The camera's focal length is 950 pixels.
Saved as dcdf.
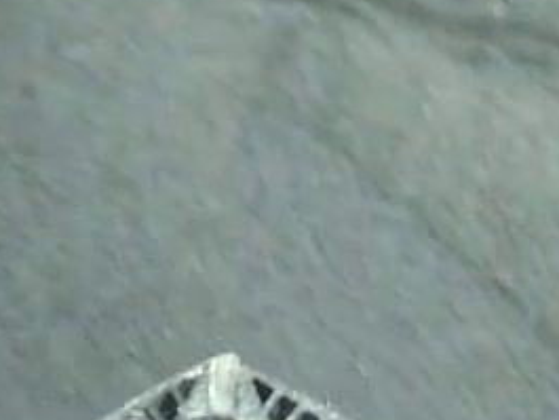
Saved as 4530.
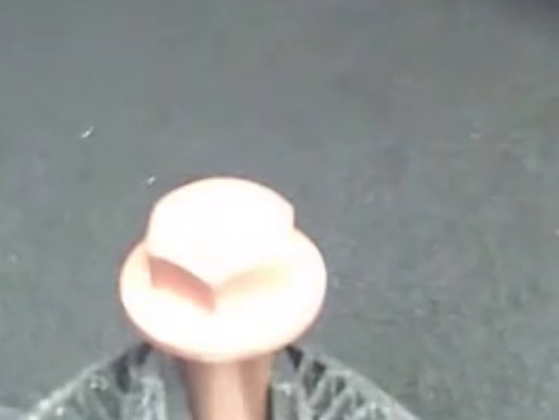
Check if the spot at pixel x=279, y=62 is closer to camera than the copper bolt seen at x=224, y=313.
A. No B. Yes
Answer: A. No
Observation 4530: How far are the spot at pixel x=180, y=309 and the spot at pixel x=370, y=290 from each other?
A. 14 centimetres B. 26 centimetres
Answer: A. 14 centimetres
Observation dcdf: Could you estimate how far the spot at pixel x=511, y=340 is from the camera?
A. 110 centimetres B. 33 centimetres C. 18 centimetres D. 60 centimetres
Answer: C. 18 centimetres
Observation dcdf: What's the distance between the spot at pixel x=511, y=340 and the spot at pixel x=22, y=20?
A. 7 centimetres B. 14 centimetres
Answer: B. 14 centimetres
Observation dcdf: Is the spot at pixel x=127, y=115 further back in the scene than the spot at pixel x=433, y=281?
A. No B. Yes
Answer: B. Yes
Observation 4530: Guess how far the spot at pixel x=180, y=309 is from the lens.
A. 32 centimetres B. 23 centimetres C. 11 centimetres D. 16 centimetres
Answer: C. 11 centimetres
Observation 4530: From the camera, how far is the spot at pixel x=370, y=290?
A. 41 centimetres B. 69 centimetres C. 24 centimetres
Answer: C. 24 centimetres
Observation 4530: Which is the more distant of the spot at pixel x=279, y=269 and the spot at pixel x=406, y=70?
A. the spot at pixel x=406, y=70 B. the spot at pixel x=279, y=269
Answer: A. the spot at pixel x=406, y=70
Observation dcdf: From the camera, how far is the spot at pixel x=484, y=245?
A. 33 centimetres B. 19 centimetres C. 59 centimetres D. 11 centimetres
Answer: B. 19 centimetres
